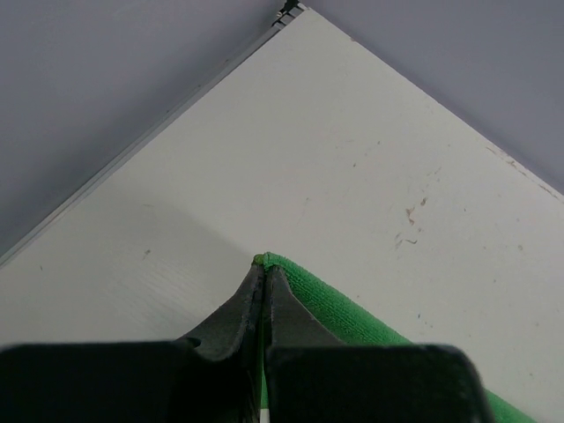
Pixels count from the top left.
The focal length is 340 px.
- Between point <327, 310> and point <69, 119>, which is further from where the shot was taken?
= point <69, 119>
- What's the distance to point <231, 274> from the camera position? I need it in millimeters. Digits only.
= 340
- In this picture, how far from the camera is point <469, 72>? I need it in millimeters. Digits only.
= 517
